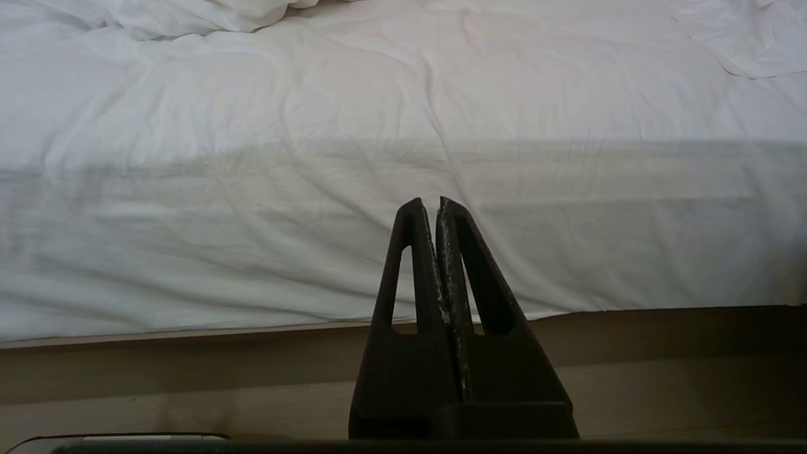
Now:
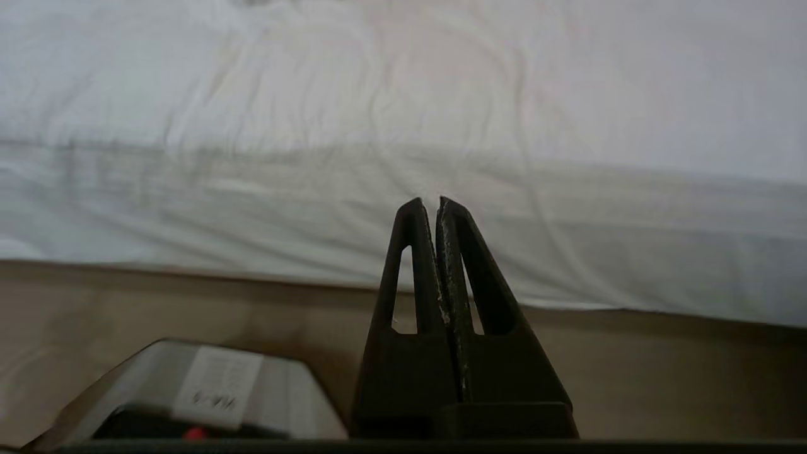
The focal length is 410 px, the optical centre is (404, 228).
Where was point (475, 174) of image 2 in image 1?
[395, 164]
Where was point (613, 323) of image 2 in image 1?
[565, 355]
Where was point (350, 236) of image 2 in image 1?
[270, 258]
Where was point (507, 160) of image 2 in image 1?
[425, 145]
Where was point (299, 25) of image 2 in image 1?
[205, 52]
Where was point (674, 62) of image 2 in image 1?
[562, 58]
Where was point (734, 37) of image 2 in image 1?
[606, 41]
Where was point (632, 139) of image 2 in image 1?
[540, 116]
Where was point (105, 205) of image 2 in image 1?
out of view
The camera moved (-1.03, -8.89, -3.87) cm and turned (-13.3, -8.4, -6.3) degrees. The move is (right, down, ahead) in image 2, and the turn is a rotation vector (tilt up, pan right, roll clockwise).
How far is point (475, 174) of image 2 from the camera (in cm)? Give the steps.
In image 1: (395, 164)
Lens distortion: small
Without the rotation = (395, 164) rotated by (13.3, 8.4, 6.3) degrees = (470, 63)
Shift in y = 63 - 174 = -111 px
Pixels from centre = 63 - 228 = -165 px
Depth = (focal length · move down - pixels from centre · move ahead) / shift = (410 · (-8.89) - (-165) · (-3.87)) / (-111) = (-3644.9 - 638.55) / (-111) = -4283.45 / (-111) = 38.6 cm
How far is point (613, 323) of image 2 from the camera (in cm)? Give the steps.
In image 1: (565, 355)
Lens distortion: small
Without the rotation = (565, 355) rotated by (13.3, 8.4, 6.3) degrees = (619, 281)
Shift in y = 281 - 323 = -42 px
Pixels from centre = 281 - 228 = 53 px
Depth = (focal length · move down - pixels from centre · move ahead) / shift = (410 · (-8.89) - 53 · (-3.87)) / (-42) = (-3644.9 - (-205.11)) / (-42) = -3439.79 / (-42) = 81.9 cm
